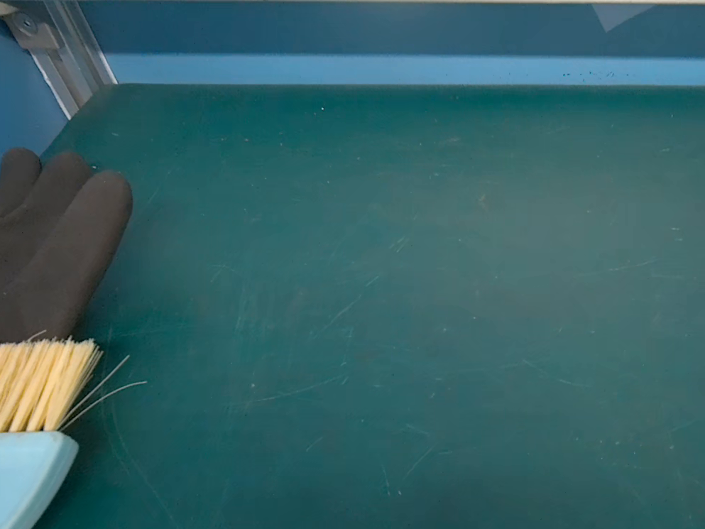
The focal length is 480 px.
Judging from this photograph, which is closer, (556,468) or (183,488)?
(556,468)

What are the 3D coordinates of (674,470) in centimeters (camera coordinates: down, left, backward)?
(7.1, -11.8, -15.1)

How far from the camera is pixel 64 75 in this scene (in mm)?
412

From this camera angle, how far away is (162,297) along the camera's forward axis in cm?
25.4

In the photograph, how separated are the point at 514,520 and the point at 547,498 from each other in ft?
0.047

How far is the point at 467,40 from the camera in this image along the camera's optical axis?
0.357 metres

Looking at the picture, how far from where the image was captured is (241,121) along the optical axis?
36.1cm

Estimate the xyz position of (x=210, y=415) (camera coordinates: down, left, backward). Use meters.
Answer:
(0.058, 0.055, -0.204)

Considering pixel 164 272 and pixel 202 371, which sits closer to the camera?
pixel 202 371

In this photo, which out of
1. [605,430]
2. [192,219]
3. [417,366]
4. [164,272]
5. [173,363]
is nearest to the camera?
[605,430]

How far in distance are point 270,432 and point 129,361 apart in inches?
2.98

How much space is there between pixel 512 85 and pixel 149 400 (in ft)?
0.995

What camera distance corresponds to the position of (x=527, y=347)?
19.8 cm

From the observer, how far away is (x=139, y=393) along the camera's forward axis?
8.60 inches

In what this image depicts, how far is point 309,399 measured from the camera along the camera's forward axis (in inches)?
7.93

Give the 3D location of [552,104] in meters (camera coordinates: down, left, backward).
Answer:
(-0.106, -0.142, -0.326)

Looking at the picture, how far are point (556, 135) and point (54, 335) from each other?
0.935ft

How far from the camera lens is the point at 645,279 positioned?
211 mm

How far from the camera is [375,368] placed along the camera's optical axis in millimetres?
205

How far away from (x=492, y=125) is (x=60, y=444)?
27.6 cm

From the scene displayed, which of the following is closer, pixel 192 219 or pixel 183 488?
pixel 183 488

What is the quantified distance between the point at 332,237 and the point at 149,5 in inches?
9.37

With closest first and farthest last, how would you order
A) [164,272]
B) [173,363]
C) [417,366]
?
1. [417,366]
2. [173,363]
3. [164,272]
